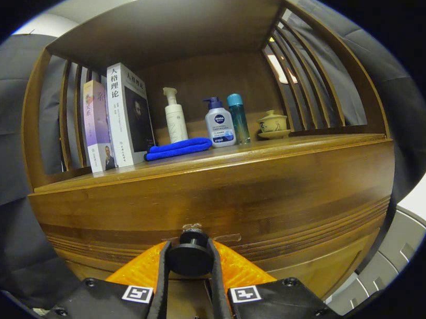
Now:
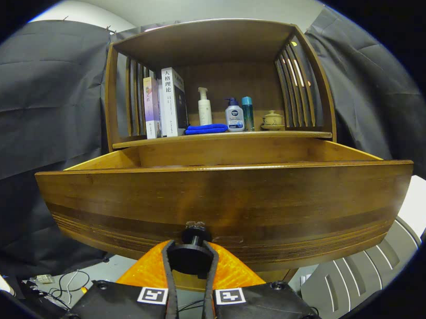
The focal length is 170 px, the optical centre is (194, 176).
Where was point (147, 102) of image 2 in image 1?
[87, 116]
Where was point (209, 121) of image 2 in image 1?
[183, 136]
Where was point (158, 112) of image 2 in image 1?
[107, 130]
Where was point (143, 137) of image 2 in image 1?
[87, 170]
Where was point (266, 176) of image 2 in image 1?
moved
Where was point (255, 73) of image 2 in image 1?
[240, 66]
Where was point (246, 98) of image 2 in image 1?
[234, 97]
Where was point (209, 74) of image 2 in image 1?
[180, 72]
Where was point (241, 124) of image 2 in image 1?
[231, 135]
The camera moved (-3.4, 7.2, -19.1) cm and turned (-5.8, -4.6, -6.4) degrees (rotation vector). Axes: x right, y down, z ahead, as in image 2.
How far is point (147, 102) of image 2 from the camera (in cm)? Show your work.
In image 1: (87, 116)
Lens distortion: too large to triangulate
Depth ≈ 47.3 cm
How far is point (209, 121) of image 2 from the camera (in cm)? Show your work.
In image 1: (183, 136)
Lens distortion: too large to triangulate
Depth ≈ 55.7 cm
